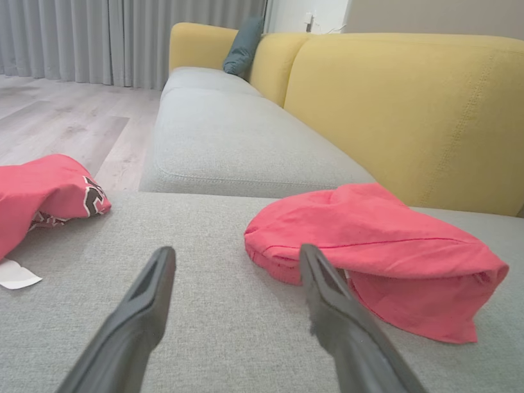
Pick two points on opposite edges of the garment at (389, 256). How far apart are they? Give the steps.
Real size ≈ 20.0 cm
Opposite edges: (265, 207), (490, 296)
Size in pixels = √((490 − 265)² + (296 − 207)²) = 242 px
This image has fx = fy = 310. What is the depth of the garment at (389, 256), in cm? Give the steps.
Distance = focal length × real size / size in pixels = 310 × 20.0 / 242 = 25.6 cm
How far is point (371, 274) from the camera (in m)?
0.25
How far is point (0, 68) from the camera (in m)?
3.21
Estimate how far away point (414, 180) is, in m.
0.71
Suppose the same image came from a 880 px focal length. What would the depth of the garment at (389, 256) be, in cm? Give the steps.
Distance = focal length × real size / size in pixels = 880 × 20.0 / 242 = 72.7 cm
